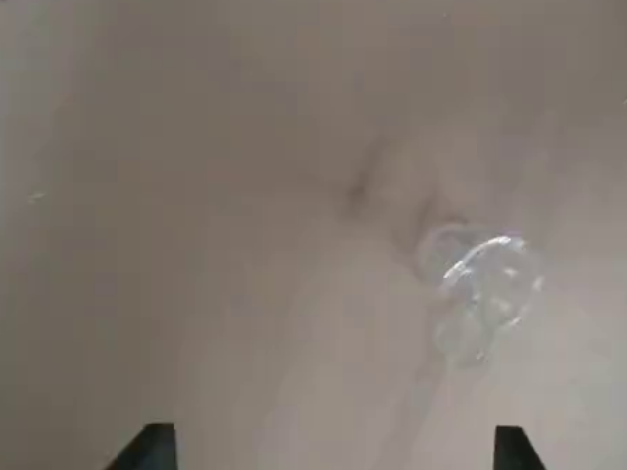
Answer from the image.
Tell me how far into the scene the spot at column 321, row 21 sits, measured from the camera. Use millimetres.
Looks like 285 millimetres.
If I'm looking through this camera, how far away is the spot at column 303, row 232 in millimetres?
The spot at column 303, row 232 sits about 305 millimetres away.
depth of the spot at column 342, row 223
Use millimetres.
It's about 308 millimetres away.
